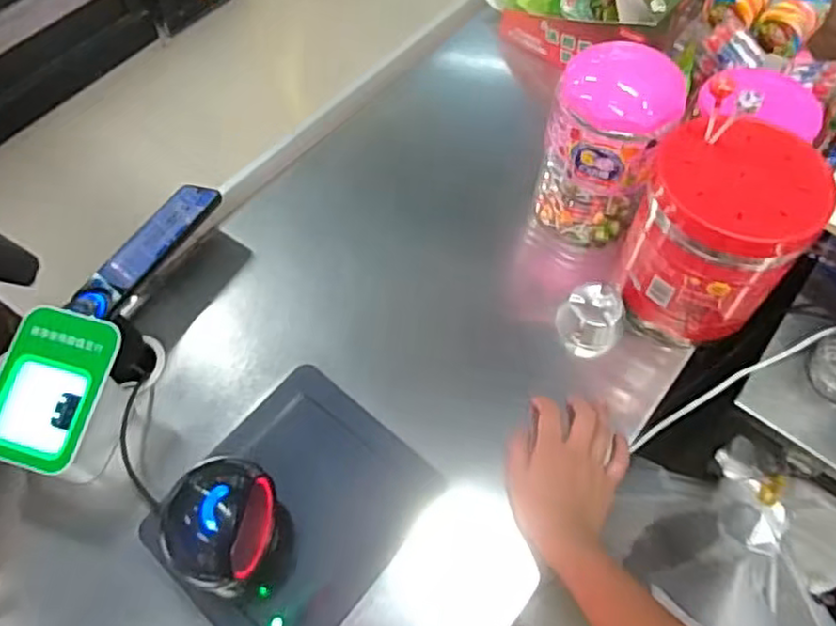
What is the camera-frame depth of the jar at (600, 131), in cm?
75.8
